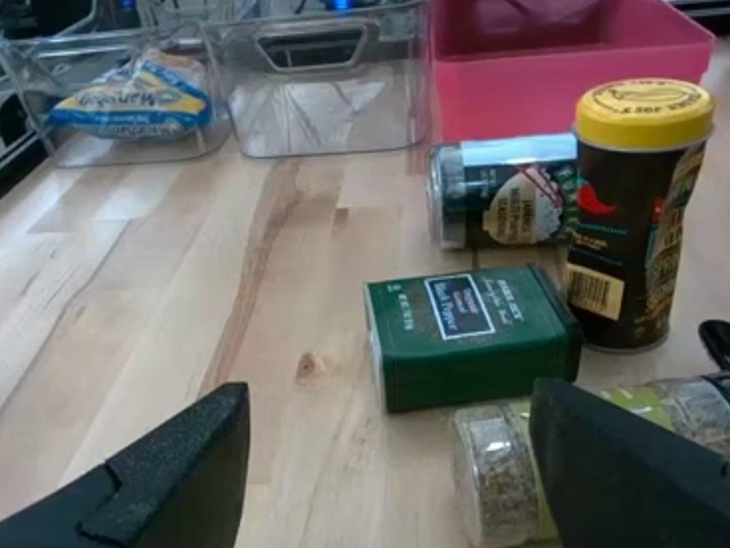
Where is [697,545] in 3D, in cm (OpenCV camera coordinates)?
(3.4, 2.8, 6.6)

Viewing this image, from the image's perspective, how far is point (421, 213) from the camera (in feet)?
1.345

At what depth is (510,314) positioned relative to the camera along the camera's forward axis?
0.268 m

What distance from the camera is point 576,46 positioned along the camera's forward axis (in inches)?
25.92

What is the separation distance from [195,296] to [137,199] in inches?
5.93

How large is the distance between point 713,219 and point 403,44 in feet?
0.740

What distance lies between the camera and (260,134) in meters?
0.488

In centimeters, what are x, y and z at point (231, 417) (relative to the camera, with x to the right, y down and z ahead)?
(-1.9, 2.0, 8.9)

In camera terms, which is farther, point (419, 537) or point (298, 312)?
point (298, 312)

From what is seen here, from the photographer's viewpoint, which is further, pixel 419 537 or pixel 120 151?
pixel 120 151

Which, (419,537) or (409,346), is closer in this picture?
(419,537)

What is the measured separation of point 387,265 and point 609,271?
13.0 centimetres

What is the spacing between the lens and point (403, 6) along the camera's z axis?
0.432 m

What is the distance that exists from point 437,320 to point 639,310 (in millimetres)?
86

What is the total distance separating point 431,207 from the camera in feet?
1.225

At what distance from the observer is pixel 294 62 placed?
0.455 m

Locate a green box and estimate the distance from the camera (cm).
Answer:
(473,334), 26.0 cm

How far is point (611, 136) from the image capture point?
0.788 ft
